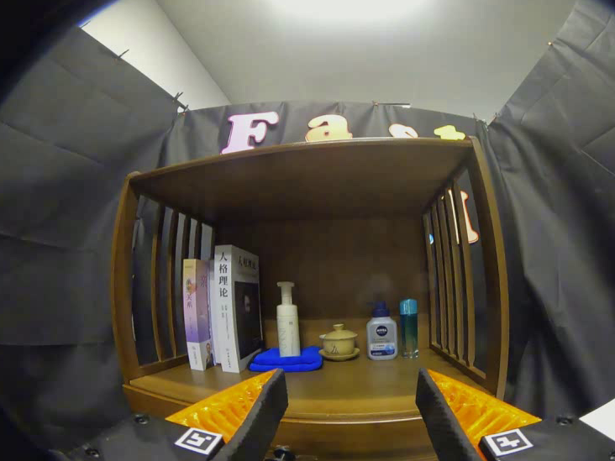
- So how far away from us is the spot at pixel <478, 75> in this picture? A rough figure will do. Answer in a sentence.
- The spot at pixel <478, 75> is at a depth of 197 cm.
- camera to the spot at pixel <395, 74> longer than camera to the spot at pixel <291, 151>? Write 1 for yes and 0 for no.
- 1
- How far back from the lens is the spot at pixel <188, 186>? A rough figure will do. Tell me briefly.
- The spot at pixel <188, 186> sits 46 cm from the camera.
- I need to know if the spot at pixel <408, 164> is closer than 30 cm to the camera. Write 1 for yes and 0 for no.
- 0
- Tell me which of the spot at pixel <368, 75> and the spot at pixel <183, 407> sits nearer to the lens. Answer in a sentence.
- Of the two, the spot at pixel <368, 75> and the spot at pixel <183, 407>, the one nearest the camera is the spot at pixel <183, 407>.
